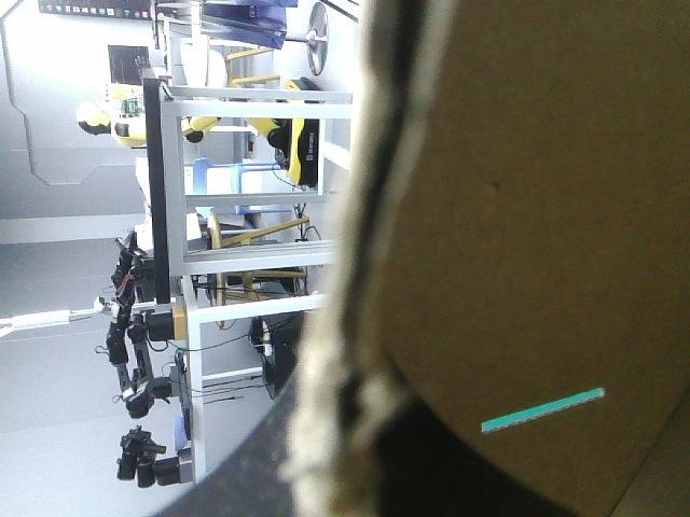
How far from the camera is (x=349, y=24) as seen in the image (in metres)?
3.143

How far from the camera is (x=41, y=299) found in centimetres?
442.6

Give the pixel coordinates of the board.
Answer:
(518, 215)

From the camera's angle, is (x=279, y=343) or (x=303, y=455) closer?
(x=303, y=455)

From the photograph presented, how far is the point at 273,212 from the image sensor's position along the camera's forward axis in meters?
4.973

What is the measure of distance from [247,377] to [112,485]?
1222 mm

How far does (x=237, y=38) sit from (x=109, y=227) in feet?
12.083

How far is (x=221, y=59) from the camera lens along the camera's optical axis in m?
4.994

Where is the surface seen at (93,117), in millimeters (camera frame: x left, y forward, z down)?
(1586, 3447, -736)

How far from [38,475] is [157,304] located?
1.860 metres

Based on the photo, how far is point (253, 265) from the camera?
2.076 metres

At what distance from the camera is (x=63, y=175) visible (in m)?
5.568

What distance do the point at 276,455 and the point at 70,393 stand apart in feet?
13.581

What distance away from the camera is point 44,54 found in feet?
17.211

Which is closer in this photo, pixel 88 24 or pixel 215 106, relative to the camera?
pixel 215 106

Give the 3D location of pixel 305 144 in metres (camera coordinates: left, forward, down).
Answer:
(0.236, 3.579, -0.590)

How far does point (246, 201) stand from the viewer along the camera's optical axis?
3465 mm
